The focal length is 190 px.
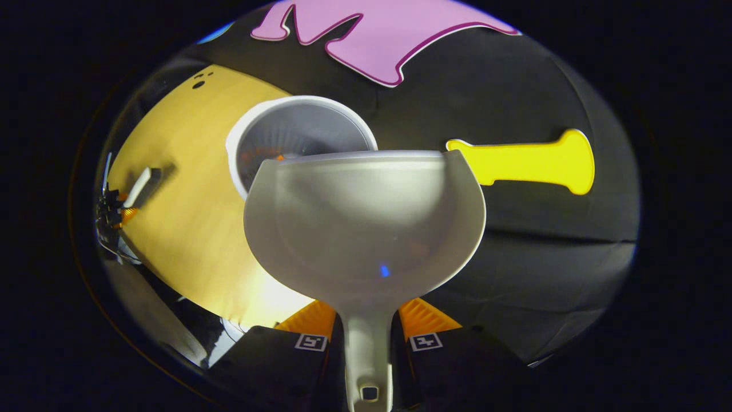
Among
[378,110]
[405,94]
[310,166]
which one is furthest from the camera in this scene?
[378,110]

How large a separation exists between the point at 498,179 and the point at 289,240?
39.4cm

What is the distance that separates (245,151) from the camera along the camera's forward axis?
0.696ft

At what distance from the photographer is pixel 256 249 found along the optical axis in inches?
5.03

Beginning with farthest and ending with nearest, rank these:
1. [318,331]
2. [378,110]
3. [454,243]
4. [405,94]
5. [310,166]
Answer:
[378,110] → [405,94] → [310,166] → [454,243] → [318,331]

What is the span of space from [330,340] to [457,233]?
0.457ft

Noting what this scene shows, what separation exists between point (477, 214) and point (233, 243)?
19.93 inches

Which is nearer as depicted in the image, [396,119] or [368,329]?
[368,329]

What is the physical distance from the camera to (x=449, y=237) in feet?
0.51

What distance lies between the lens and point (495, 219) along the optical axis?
18.16 inches

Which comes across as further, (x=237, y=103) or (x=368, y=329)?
(x=237, y=103)

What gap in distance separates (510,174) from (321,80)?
16.89 inches

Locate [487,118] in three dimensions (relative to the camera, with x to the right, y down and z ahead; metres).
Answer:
(0.180, -0.156, 0.196)

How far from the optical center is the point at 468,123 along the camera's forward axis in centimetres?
23.0

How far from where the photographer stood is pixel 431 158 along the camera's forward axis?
0.18 metres

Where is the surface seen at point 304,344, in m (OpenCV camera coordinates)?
(-0.030, 0.072, 0.061)

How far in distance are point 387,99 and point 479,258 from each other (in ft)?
1.99

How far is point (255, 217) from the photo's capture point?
150 mm

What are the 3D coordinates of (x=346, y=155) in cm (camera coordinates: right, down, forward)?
(-2.2, -6.5, 18.4)

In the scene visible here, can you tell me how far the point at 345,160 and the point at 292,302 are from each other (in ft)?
1.55

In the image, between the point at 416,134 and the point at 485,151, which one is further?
the point at 416,134

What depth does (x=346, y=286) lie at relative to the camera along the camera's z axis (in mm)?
140

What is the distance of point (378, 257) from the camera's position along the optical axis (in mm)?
164
